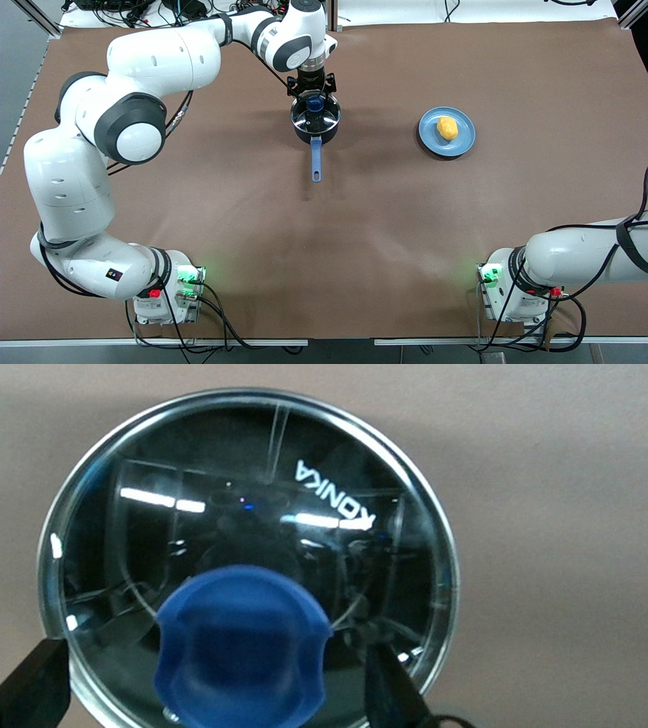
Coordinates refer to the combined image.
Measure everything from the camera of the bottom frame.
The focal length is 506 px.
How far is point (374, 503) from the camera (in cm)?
21.1
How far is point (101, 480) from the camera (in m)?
0.205
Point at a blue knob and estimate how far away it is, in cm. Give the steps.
Position in the image: (239, 666)
Edge pixels: (159, 651), (322, 658)
Apparent span = sqrt((322 - 159)^2 + (658 - 651)^2) = 163 px
True span ≈ 5.1 cm
Depth = focal length * true span / apparent span = 506 * 5.1 / 163 = 15.8 cm
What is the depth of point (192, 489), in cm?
21.5
